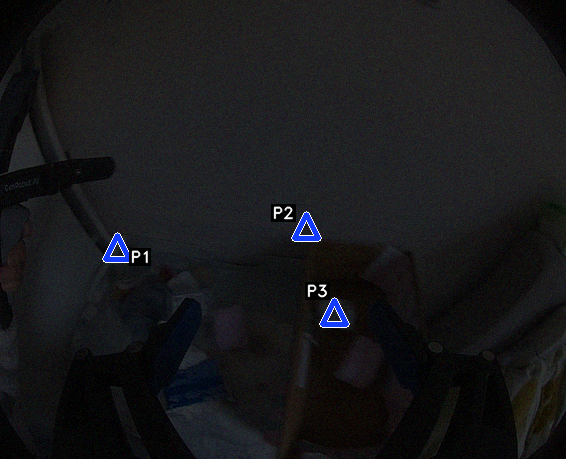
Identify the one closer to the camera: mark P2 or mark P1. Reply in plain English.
Mark P2 is the nearer one.
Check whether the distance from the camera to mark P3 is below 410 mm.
Yes
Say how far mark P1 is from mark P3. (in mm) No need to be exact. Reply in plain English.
Just about 463 mm.
